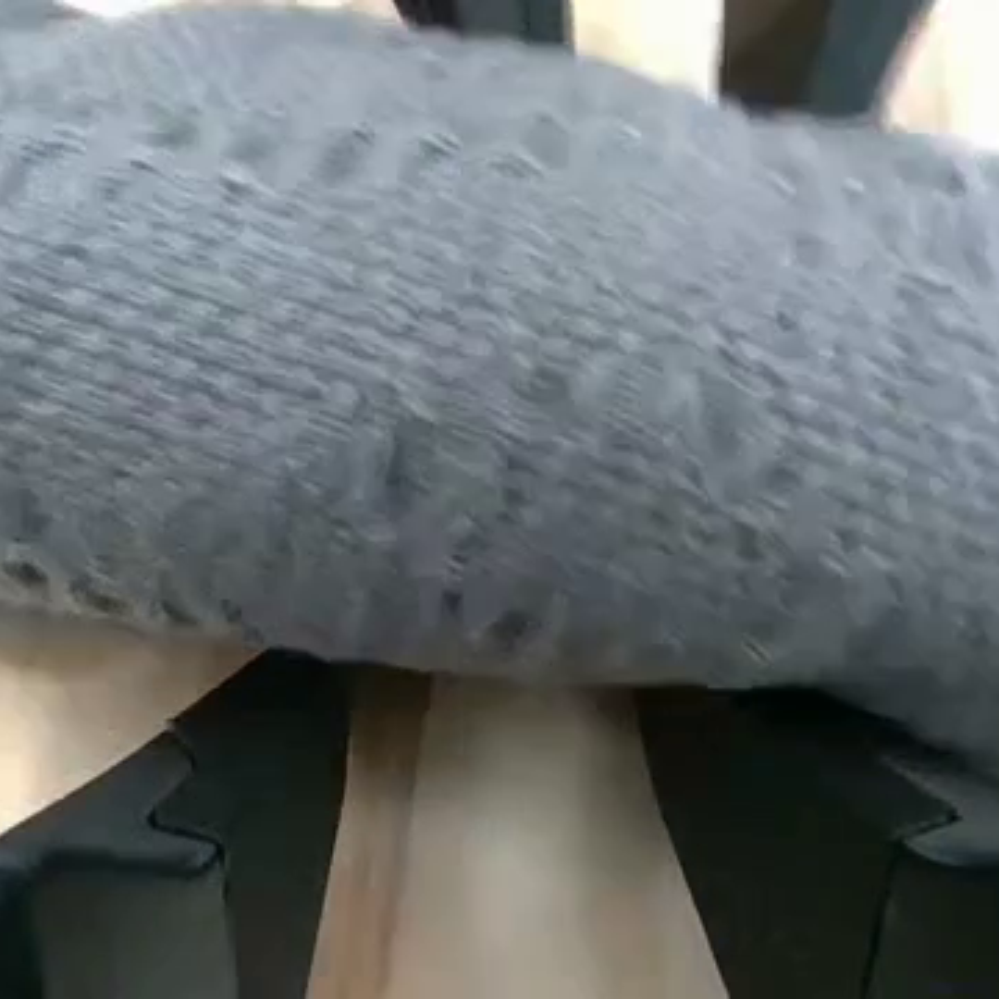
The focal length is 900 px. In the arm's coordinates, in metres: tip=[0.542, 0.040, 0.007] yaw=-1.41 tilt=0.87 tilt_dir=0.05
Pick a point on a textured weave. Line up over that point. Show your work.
Textured weave: pixel (328, 334)
Going straight down, the gripper lands at: (504, 657)
Offset right in the picture ≈ -0.023 m
Offset up in the picture ≈ 0.008 m
Picture right, in the arm's axes = (cos(yaw), sin(yaw)) = (cos(-1.41), sin(-1.41)) = (0.160, -0.987)
Picture up, in the arm's axes = (-sin(yaw), cos(yaw)) = (0.987, 0.160)
Move = offset right · picture right + offset up · picture up = -0.023 · (0.160, -0.987) + 0.008 · (0.987, 0.160) = (0.004, 0.024) m
Target = tip + move = (0.542, 0.040) + (0.004, 0.024) = (0.546, 0.064) m
Distance to move = √(0.004² + 0.024²) = 0.024 m
Lined up before moving (within 0.02 m)? 0.024 ≥ 0.02, so no
